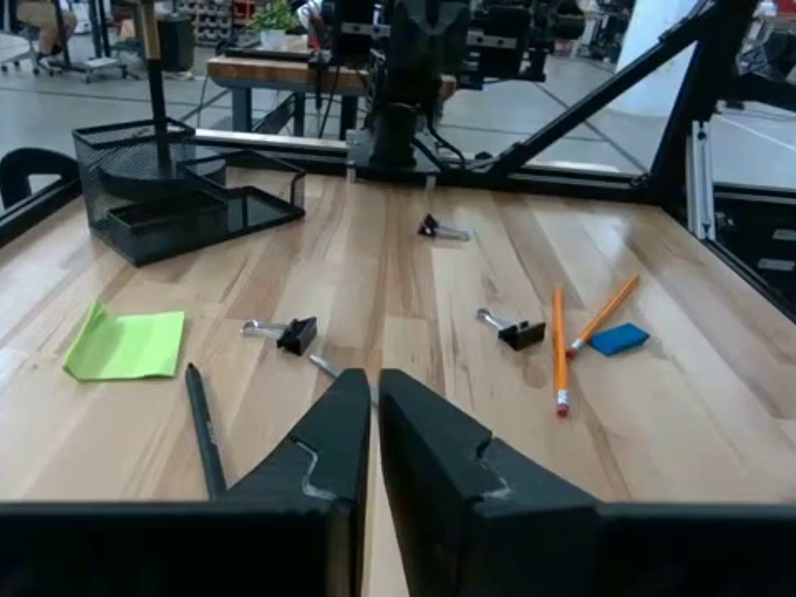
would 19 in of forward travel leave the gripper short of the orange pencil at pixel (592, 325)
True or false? False
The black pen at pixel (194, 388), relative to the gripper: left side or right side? left
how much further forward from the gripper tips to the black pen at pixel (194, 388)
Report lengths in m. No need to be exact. 0.21
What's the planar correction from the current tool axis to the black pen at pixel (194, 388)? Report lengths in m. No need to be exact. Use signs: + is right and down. [-0.10, 0.12]
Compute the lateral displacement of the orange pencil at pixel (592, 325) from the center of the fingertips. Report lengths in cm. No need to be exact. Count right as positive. 20
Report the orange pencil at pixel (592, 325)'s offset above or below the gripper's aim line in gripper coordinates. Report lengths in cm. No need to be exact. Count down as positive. 11
